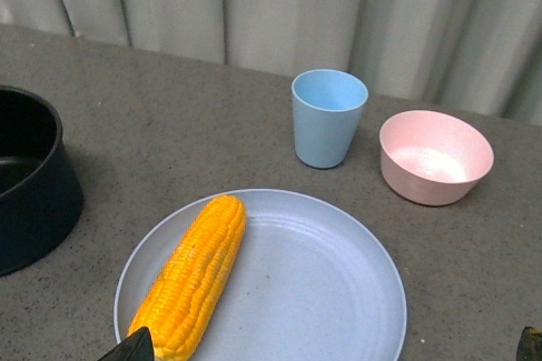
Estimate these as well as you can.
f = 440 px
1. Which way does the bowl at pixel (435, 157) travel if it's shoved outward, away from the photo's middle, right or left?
right
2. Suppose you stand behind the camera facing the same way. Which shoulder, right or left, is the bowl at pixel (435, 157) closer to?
right
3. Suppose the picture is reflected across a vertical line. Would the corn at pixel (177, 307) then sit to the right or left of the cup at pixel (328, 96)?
right
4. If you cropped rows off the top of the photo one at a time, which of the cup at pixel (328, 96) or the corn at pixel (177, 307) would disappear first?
the cup
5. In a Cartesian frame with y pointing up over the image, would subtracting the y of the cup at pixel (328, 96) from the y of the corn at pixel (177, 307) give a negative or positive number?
negative
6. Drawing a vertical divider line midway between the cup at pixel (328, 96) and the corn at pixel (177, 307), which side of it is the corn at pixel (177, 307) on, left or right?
left
